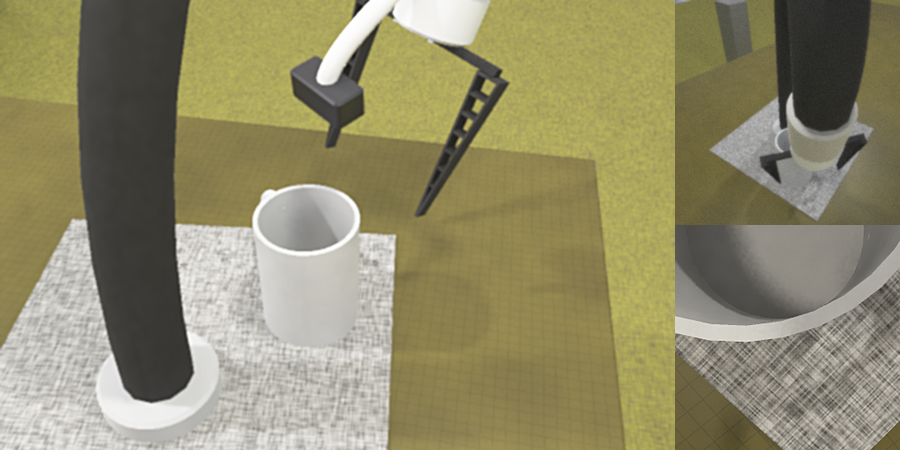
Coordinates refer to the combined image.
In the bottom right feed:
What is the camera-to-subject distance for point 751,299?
6.84 inches

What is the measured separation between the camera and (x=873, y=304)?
17.5 cm

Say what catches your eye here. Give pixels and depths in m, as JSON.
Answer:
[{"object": "mug", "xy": [775, 240], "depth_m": 0.172}]

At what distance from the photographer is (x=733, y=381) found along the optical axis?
0.181m

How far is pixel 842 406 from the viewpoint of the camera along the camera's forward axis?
7.03 inches

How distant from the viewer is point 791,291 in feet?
0.567

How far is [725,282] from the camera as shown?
0.174 meters

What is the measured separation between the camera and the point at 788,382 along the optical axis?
7.06 inches
